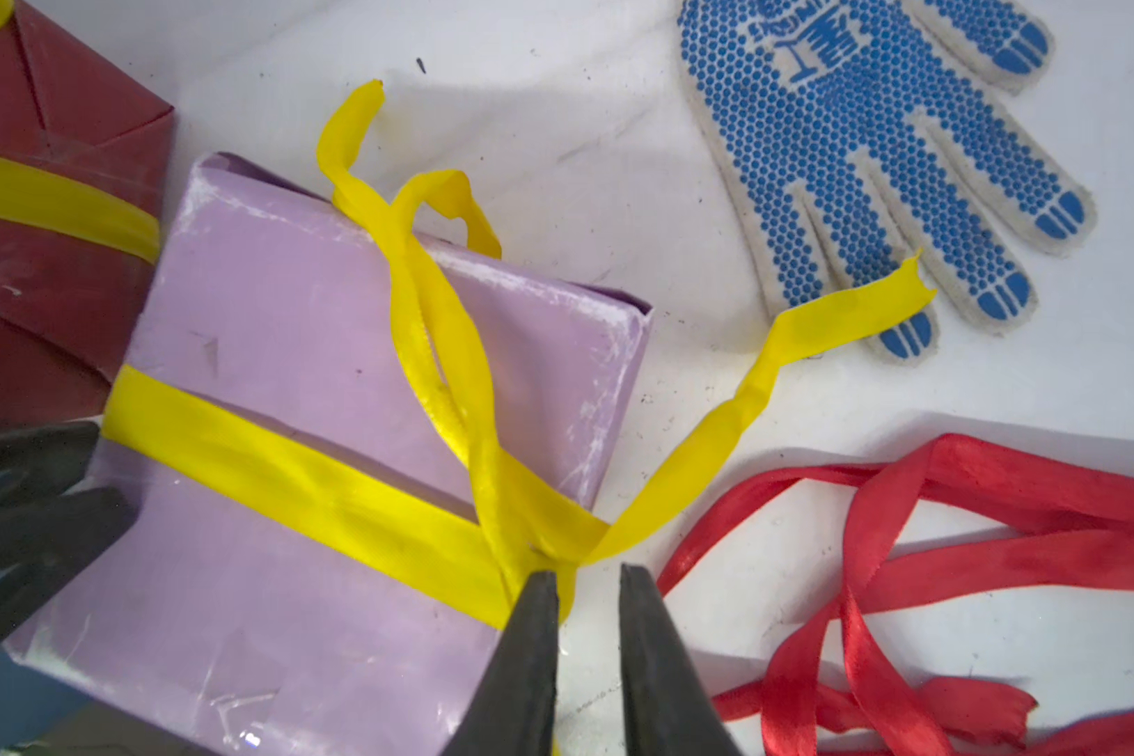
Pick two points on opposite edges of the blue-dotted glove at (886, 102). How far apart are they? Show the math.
Physical size ≈ 14.1 cm
Edges: (719, 164), (1052, 42)
Size in the image = √((1052 - 719)² + (164 - 42)²) = 355 px
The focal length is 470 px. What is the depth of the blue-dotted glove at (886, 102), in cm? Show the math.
Distance from the camera = focal length × physical size / size in the image = 470 × 14.1 / 355 = 18.7 cm
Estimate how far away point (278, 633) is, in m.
0.12
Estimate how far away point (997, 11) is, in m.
0.19
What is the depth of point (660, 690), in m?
0.06
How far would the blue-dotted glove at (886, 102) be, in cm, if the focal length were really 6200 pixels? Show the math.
Distance from the camera = focal length × physical size / size in the image = 6200 × 14.1 / 355 = 246.3 cm
